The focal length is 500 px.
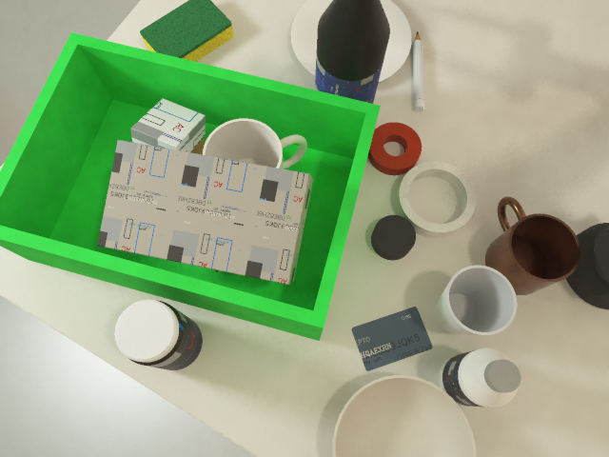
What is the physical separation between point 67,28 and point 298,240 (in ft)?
5.143

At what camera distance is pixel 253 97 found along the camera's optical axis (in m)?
0.597

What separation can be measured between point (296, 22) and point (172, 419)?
1022 millimetres

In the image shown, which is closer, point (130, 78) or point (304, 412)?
point (304, 412)

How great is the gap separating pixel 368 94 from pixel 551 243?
288 mm

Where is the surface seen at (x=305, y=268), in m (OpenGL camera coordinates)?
(0.002, -0.050, -0.626)

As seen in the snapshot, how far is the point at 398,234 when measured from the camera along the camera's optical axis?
61.9 centimetres

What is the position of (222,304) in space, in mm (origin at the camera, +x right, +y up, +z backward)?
(-86, -79, -522)

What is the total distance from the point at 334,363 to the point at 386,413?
81 millimetres

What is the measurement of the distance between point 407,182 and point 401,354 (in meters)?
0.216

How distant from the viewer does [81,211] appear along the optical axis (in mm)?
648

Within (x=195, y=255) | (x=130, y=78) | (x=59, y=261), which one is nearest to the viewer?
(x=195, y=255)

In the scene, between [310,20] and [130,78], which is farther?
[310,20]

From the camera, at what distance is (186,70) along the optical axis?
581mm

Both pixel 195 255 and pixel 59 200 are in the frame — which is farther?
pixel 59 200

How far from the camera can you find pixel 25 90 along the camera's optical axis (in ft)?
5.226

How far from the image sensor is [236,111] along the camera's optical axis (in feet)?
2.099

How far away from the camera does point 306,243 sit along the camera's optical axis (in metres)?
0.636

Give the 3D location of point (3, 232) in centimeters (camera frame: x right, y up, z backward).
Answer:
(-31.3, -0.4, -51.5)

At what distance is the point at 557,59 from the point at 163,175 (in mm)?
595

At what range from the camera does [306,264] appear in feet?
2.057

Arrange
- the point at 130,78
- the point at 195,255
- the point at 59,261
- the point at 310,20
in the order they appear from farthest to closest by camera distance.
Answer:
the point at 310,20 > the point at 130,78 > the point at 59,261 > the point at 195,255

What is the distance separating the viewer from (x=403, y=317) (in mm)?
609
